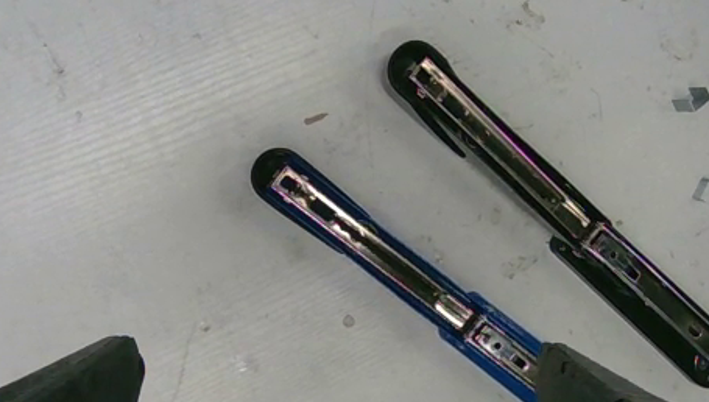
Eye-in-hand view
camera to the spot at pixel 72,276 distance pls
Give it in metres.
0.341
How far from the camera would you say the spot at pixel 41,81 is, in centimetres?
32.9
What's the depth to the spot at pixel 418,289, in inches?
13.7
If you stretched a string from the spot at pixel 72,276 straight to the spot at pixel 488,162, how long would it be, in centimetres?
22.0
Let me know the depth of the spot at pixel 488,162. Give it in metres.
0.350
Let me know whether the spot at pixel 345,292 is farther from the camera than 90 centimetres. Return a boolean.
false
